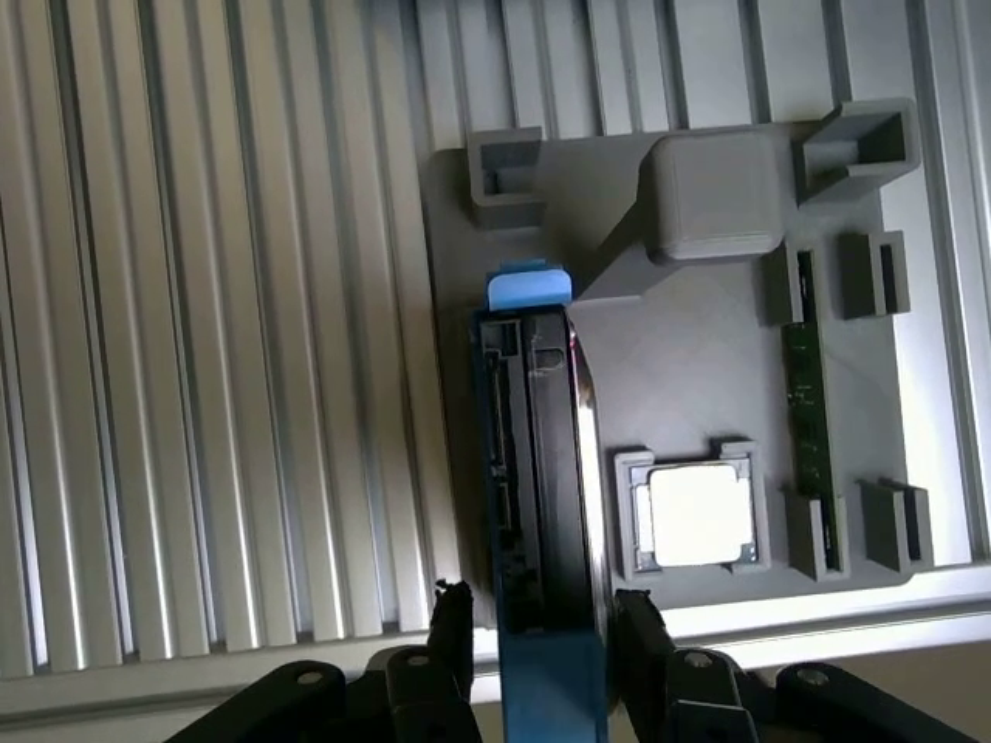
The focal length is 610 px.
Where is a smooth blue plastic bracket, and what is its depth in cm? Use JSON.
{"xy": [528, 290], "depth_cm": 11.5}
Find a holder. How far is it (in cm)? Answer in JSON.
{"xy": [682, 387], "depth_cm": 27.2}
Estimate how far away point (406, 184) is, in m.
0.277
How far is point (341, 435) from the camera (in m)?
0.278
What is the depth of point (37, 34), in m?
0.275
